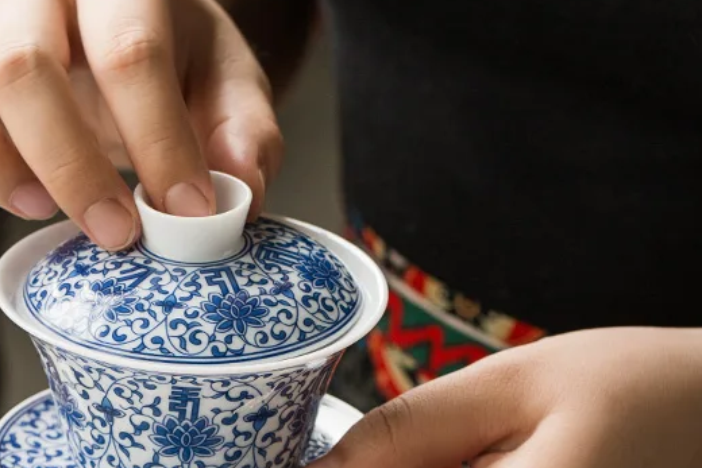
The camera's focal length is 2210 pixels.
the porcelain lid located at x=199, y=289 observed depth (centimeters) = 58.1
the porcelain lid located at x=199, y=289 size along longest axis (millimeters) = 88
